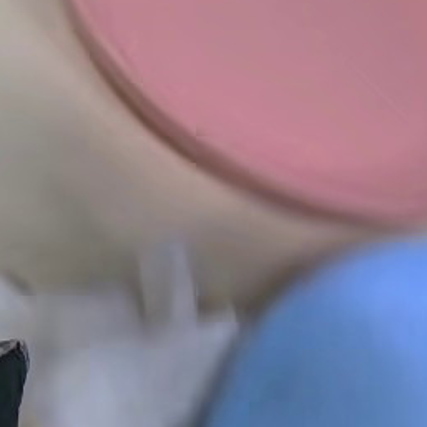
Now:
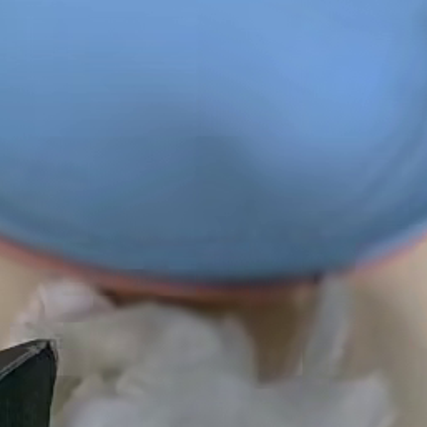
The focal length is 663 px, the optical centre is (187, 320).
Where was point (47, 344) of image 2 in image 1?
on the gripper
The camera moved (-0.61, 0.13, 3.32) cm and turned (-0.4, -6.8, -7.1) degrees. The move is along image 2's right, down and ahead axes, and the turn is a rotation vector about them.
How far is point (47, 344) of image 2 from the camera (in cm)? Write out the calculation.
Match in image 1: it moves with the camera, so can't triangulate
Depth by eye ~ 9.5 cm
